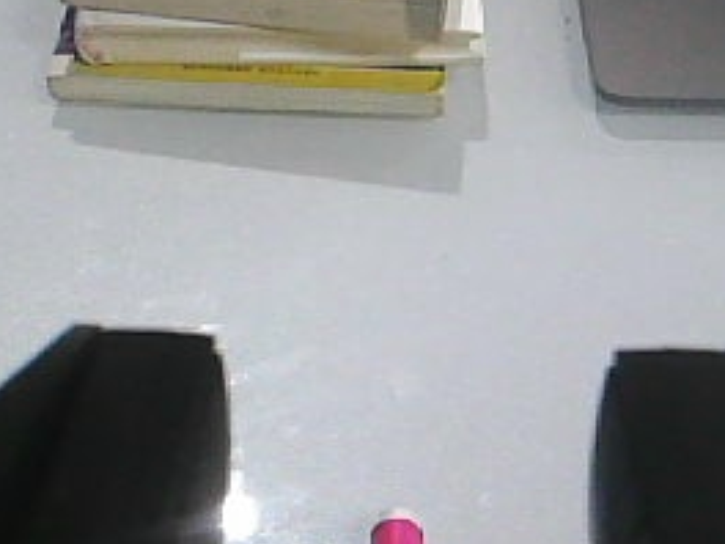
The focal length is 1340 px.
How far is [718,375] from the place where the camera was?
0.108 m

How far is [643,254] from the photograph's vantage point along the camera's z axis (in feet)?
1.601

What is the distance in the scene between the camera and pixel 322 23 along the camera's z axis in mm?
498

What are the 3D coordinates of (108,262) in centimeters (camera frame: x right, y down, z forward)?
(-8.9, -0.4, 48.1)

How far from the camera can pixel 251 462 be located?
0.433 meters

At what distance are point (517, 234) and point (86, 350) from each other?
0.388 m

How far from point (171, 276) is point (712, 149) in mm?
215

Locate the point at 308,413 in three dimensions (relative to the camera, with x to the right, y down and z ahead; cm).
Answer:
(-1.7, 4.5, 44.4)

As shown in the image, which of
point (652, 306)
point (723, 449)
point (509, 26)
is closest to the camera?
point (723, 449)

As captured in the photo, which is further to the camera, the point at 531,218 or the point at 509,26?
the point at 509,26

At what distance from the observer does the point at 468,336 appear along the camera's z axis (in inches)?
18.28

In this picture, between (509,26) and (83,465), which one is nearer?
(83,465)

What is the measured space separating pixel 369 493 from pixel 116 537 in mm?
339

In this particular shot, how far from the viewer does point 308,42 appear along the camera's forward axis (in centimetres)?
51.2

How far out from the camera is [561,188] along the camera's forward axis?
50.8 centimetres

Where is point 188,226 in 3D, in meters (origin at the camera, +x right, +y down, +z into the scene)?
(-0.063, -0.017, 0.492)

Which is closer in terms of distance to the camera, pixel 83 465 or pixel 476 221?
pixel 83 465

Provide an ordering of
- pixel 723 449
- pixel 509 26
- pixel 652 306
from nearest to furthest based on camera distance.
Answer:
pixel 723 449, pixel 652 306, pixel 509 26

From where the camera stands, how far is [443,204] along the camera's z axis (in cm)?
50.1

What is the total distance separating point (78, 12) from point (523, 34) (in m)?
0.183

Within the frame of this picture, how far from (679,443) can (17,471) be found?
0.046 meters

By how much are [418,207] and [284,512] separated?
0.430 ft

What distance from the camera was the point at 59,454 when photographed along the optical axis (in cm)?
10.1
